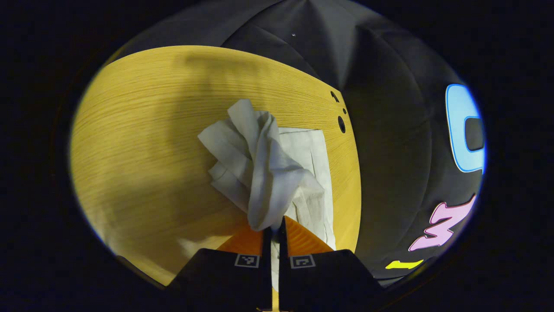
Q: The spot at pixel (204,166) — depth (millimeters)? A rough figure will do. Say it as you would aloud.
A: One hundred one millimetres
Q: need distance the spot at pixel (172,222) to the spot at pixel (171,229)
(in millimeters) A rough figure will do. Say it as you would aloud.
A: Seven millimetres
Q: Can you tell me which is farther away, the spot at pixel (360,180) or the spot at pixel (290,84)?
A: The spot at pixel (360,180)
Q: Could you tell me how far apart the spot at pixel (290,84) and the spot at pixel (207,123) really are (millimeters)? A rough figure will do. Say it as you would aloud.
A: One hundred sixty-one millimetres
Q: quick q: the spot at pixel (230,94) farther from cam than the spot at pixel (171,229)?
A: Yes
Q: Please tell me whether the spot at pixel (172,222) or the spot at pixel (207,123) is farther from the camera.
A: The spot at pixel (207,123)
